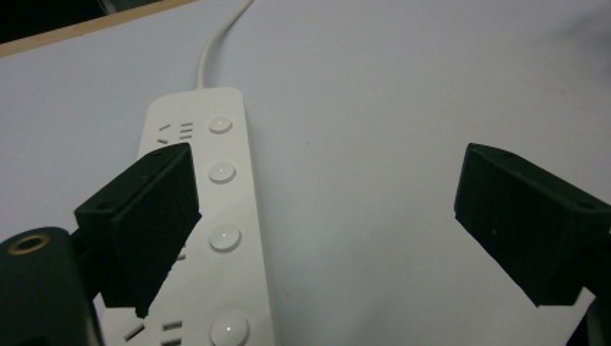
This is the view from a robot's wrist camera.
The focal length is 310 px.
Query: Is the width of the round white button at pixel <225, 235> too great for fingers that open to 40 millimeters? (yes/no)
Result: No
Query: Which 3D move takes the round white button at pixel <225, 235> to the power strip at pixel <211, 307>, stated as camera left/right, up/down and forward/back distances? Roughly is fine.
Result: Left: 1 millimeter / down: 25 millimeters / back: 21 millimeters
